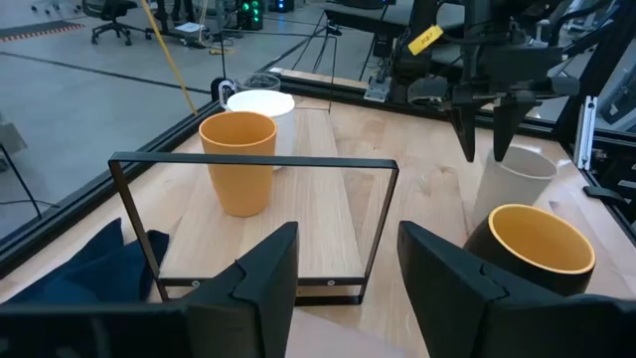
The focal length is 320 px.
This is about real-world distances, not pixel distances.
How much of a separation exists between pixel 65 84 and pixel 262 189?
12.229ft

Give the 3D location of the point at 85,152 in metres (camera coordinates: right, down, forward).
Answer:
(-1.599, -0.201, 2.172)

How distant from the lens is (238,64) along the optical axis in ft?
12.703

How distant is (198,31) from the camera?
442.6 cm

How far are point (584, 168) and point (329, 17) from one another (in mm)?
989

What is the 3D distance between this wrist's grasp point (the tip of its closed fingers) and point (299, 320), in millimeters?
253

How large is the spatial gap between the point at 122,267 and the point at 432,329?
34.6 centimetres

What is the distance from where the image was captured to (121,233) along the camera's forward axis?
378mm

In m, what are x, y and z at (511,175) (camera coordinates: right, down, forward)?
(0.233, -0.008, 0.390)

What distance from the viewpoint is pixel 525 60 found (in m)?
0.320

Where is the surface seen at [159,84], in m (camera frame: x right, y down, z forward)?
(-1.609, -0.981, 3.197)

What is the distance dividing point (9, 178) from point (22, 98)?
133.6 centimetres

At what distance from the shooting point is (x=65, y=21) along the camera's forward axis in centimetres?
470.7

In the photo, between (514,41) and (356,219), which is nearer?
(514,41)

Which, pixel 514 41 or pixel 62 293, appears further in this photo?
pixel 514 41

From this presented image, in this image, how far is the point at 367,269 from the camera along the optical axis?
0.318 m

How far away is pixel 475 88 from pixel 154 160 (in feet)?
1.117

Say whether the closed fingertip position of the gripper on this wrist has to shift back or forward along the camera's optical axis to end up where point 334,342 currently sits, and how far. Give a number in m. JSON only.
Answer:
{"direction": "forward", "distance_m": 0.202}

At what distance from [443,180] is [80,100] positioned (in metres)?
3.331

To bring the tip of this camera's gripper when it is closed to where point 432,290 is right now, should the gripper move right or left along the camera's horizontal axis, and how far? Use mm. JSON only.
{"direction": "right", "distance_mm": 18}

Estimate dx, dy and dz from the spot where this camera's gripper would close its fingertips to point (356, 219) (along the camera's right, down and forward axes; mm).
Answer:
(41, 34, 348)

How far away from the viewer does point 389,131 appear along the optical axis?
68.9 cm

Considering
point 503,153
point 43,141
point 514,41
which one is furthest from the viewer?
point 43,141

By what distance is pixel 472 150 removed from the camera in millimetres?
400

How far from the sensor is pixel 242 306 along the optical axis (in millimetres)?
55

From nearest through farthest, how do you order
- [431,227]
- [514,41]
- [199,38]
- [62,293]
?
[62,293], [514,41], [431,227], [199,38]

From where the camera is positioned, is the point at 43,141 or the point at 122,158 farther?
the point at 43,141
